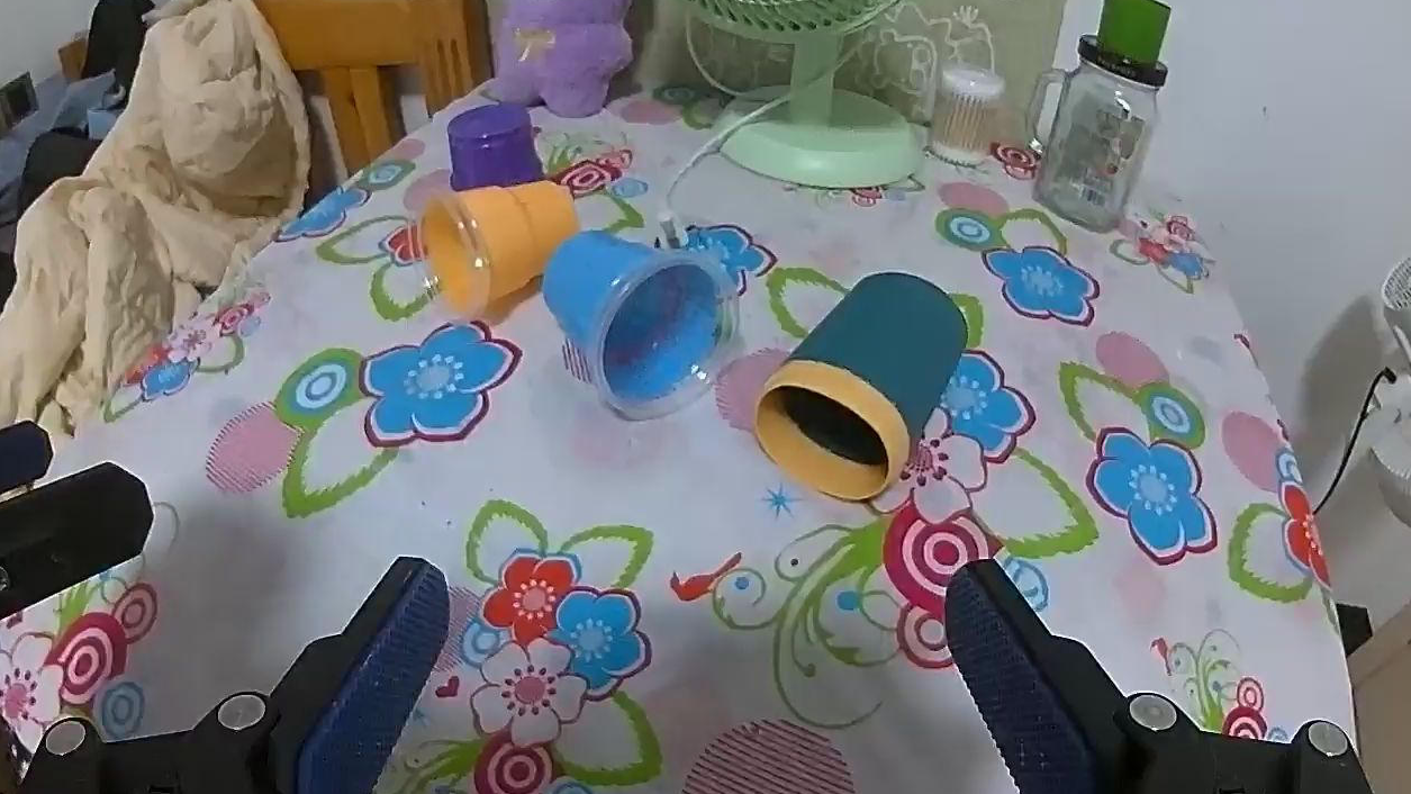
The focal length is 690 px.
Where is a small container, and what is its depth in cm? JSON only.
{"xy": [966, 109], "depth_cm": 50.5}
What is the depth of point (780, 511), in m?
0.287
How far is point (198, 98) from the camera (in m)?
0.554
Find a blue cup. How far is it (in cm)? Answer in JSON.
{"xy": [647, 317], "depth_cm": 34.6}
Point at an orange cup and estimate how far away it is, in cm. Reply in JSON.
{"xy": [485, 241], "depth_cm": 33.9}
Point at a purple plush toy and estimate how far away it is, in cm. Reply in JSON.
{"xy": [560, 48], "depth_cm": 54.6}
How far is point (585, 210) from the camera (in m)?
0.461
